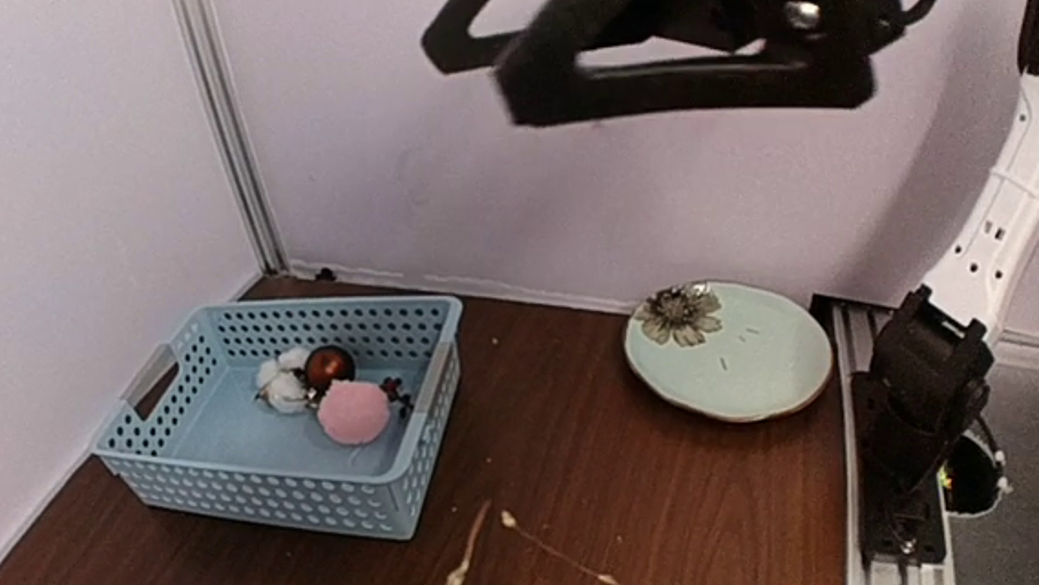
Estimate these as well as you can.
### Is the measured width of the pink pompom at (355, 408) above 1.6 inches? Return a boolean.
True

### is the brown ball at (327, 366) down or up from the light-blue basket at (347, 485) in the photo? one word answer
up

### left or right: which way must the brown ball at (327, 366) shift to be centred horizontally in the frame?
right

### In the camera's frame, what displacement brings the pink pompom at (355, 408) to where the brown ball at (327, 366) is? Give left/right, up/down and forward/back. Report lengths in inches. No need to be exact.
1 left, 1 up, 2 forward

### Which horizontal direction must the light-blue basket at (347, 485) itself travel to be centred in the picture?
right

